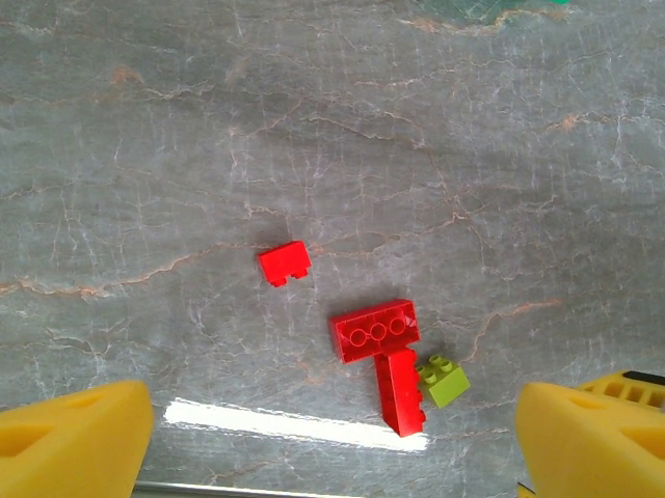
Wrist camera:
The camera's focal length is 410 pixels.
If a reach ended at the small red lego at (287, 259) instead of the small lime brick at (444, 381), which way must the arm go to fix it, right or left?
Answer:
Right
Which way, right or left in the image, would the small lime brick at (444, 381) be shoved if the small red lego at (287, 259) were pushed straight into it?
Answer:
Right
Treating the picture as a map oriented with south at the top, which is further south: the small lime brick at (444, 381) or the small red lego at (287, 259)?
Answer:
The small red lego
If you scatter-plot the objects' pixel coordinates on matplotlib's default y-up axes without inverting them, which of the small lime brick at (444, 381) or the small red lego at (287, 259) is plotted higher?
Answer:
The small lime brick
